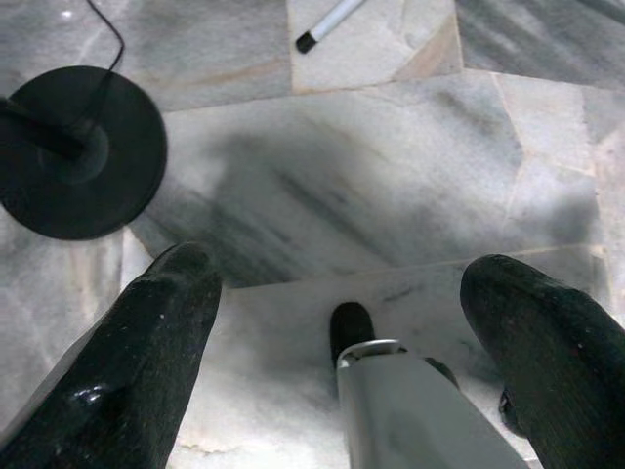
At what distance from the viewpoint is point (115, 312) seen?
0.065 metres

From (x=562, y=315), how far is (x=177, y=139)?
0.680 metres

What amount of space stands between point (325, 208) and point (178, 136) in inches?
10.89

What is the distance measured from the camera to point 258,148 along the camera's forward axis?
0.661 m

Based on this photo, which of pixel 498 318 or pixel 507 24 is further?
pixel 507 24

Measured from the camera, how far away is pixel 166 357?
6.6 centimetres

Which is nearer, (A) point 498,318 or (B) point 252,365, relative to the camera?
(A) point 498,318

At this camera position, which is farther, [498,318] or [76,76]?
[76,76]

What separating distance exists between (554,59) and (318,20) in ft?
1.337

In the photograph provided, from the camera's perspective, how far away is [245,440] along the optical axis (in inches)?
24.32

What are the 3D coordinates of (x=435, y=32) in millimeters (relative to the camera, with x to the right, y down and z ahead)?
(205, -348, 671)

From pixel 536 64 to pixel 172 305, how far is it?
78.6 centimetres

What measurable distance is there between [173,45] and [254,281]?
42.9 cm

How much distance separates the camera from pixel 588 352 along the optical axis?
6.1 cm

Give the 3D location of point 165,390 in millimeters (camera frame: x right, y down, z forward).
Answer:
(-25, 26, 67)

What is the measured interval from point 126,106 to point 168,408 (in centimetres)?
69.4

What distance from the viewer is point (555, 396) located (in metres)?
0.067

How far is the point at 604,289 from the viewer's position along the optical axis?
0.642 m

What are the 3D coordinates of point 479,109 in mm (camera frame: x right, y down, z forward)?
(278, -214, 664)

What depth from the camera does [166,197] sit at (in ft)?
2.156

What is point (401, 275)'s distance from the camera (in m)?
0.644
